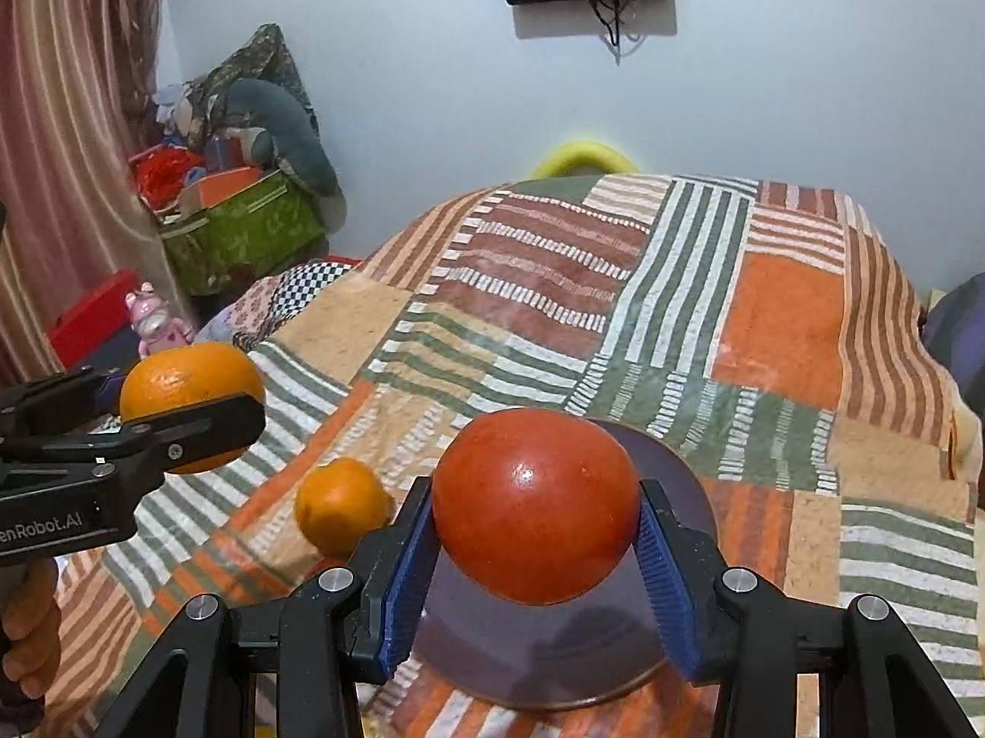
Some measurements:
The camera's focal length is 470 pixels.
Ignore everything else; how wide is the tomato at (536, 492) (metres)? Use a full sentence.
From the image, the width of the tomato at (536, 492) is estimated at 0.047 m.
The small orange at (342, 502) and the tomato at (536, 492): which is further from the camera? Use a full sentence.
In terms of distance to the camera, between the small orange at (342, 502) and the tomato at (536, 492) the larger belongs to the small orange.
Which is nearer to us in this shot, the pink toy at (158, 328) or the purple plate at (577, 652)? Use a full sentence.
Checking the pink toy at (158, 328) against the purple plate at (577, 652), the one with less depth is the purple plate.
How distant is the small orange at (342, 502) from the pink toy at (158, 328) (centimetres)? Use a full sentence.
Going straight from the pink toy at (158, 328) to the small orange at (342, 502) covers 81.0 cm.
